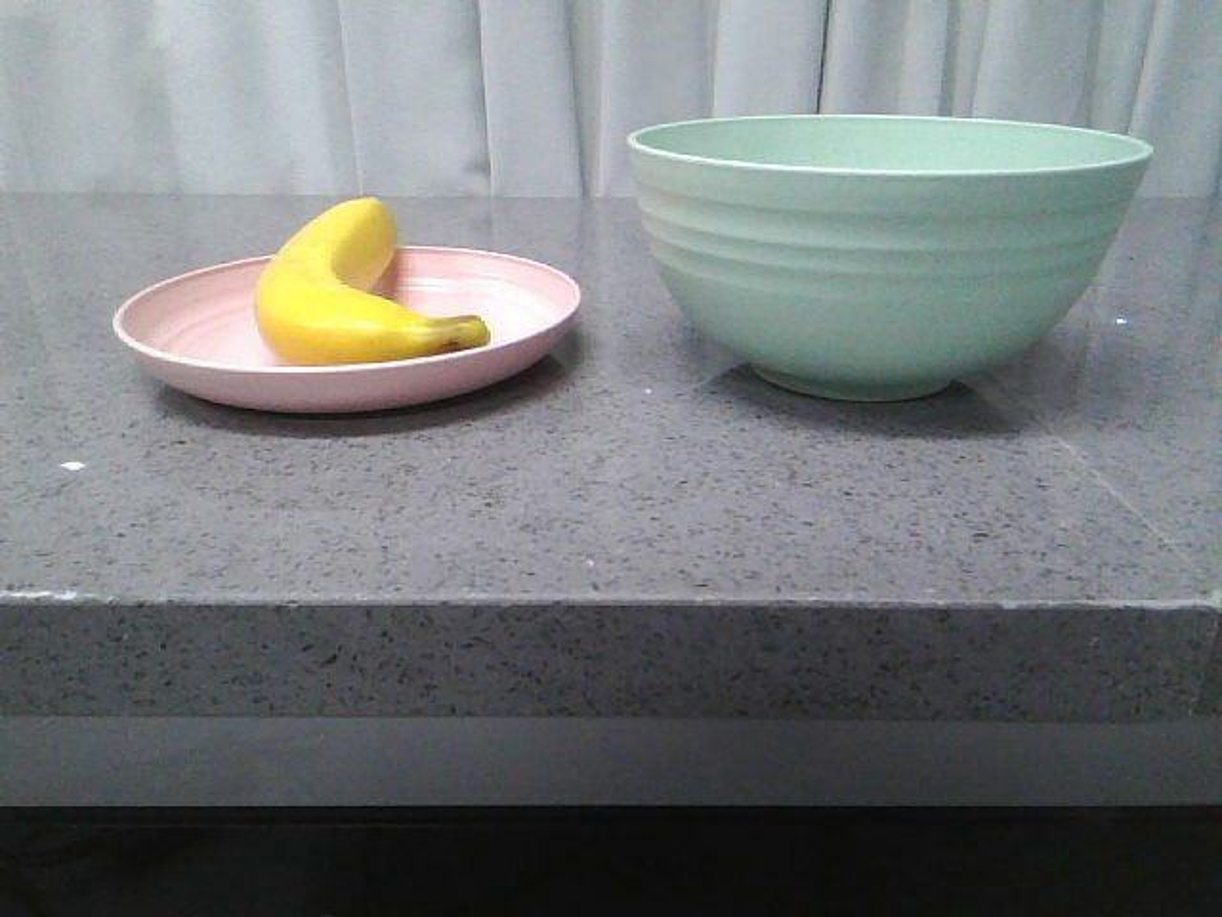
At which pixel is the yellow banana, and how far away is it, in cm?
(316, 302), 35.8 cm
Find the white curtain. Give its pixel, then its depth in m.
(102, 100), 0.806 m
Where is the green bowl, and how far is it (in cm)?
(831, 256), 30.8 cm
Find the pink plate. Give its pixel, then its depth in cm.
(201, 335), 44.1 cm
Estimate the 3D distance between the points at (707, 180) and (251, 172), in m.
0.65
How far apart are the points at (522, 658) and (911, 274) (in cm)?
17.5
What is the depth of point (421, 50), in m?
0.79
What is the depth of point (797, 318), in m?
0.33
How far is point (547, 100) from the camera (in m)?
0.80
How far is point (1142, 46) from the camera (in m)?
0.79
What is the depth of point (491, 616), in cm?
25.2
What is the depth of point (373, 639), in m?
0.26
